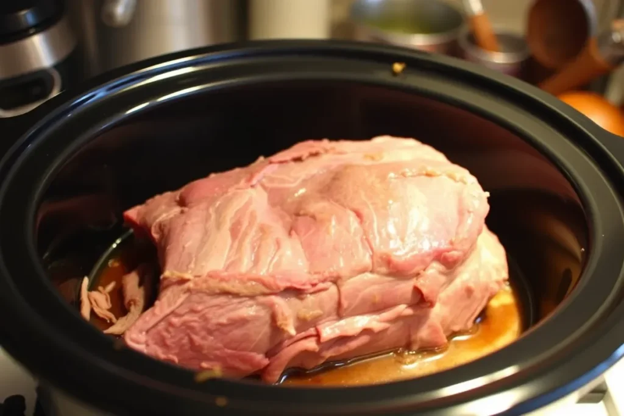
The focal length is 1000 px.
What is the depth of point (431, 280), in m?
0.972
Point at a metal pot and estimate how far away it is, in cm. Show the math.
Location: (499, 58)
Endpoints: (458, 42), (527, 59)
Span in the image = sqrt((527 - 458)^2 + (59 - 42)^2) = 71 px
Real span ≈ 11.0 cm
Depth = focal length * real span / span in the image = 1000 * 11.0 / 71 = 154.9 cm
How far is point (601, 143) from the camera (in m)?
0.991
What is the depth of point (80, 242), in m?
1.070
